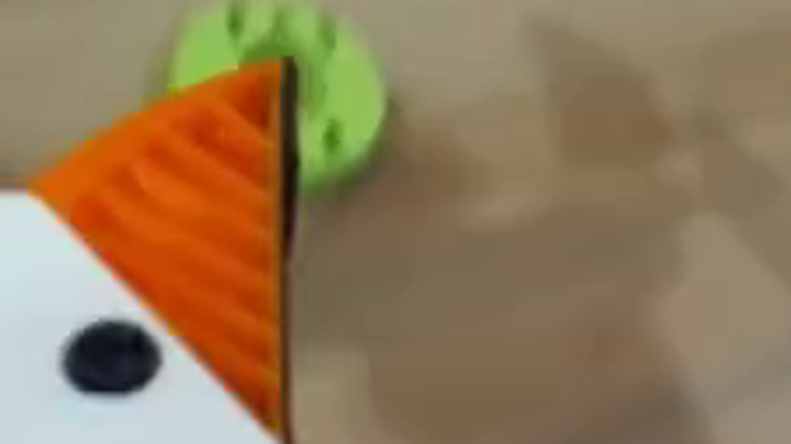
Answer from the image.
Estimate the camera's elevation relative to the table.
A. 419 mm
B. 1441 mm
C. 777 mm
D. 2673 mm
A
